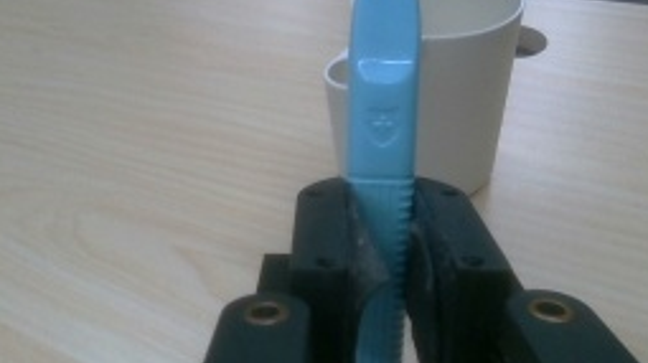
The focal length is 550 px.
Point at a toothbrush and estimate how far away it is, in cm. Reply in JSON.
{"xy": [384, 24], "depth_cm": 9.0}
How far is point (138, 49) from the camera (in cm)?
44.1
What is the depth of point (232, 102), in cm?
37.3
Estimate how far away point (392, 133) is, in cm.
9.3
